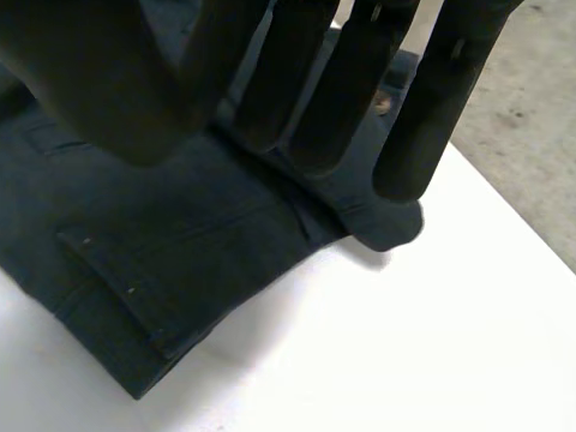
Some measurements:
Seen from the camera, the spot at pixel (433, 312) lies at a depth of 30.6 cm.
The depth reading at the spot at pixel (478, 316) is 33.9 cm.
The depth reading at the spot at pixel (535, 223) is 58.7 cm.
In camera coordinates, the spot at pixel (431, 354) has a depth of 27.5 cm.
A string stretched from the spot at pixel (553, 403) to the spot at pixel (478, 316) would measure 6.9 cm.
